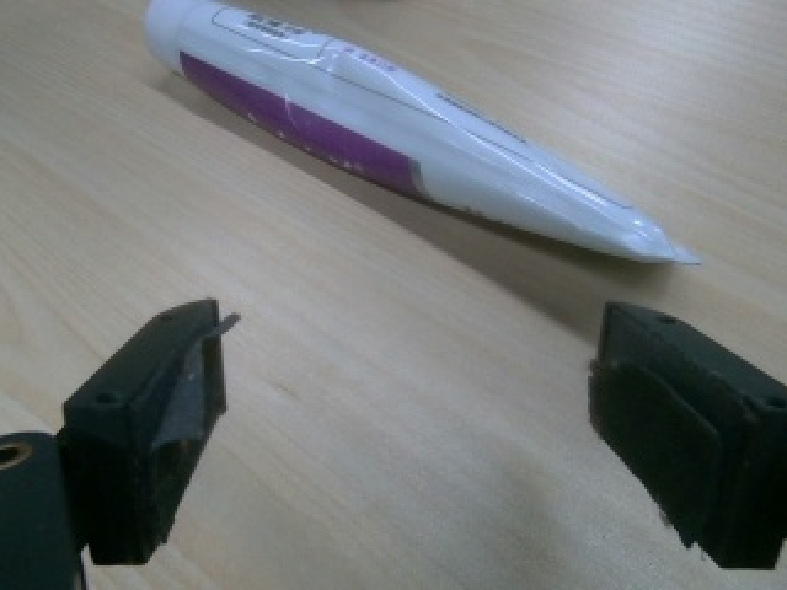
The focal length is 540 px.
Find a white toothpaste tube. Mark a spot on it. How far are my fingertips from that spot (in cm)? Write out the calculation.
Where the fingertips would meet: pixel (400, 325), depth ≈ 11.2 cm
White toothpaste tube: pixel (318, 89), depth ≈ 17.1 cm
Ahead = object depth - fingertip depth = 17.1 - 11.2 = 5.9 cm
Right of the fingertips ≈ -2.1 cm
Down from the fingertips ≈ -7.2 cm
Straight-line distance = sqrt(ahead^2 + right^2 + down^2) = sqrt(5.9^2 + (-2.1)^2 + (-7.2)^2) = 9.5 cm
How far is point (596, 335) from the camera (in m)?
0.149
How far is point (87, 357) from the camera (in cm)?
15.1
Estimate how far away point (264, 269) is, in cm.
16.5
